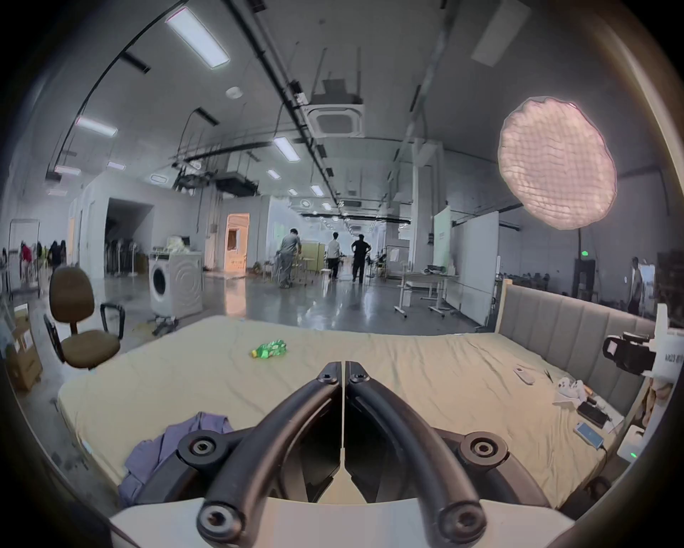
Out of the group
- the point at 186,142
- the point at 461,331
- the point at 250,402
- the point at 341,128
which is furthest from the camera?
the point at 186,142

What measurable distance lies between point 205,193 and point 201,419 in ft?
27.143

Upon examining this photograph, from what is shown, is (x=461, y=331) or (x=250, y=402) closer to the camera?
(x=250, y=402)

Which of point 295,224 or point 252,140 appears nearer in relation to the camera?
point 252,140

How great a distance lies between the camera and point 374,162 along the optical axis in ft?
23.578

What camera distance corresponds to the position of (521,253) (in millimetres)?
7066

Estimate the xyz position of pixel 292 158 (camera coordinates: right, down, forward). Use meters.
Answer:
(-1.290, -3.016, 4.638)

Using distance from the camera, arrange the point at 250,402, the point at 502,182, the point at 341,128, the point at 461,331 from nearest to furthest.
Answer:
the point at 250,402
the point at 461,331
the point at 341,128
the point at 502,182

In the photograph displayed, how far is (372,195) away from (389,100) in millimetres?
4466

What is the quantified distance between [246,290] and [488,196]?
942.8 centimetres

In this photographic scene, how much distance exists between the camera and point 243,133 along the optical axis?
5093 mm

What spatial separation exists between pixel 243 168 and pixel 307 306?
6156 mm

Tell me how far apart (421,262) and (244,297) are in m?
4.990

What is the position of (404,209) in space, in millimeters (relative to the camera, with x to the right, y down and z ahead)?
(2496, -2621, 7690)

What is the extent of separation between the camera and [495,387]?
21.98 inches

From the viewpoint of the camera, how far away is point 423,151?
12.727 feet

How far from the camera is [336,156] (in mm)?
7118

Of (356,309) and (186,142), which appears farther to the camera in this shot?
(186,142)

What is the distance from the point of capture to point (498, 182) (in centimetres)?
608.2

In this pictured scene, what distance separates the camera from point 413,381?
0.669 m

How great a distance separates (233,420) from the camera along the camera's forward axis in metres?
0.397

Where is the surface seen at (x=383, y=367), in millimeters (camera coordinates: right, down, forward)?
(170, 383, 773)

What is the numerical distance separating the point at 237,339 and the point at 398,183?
7850mm
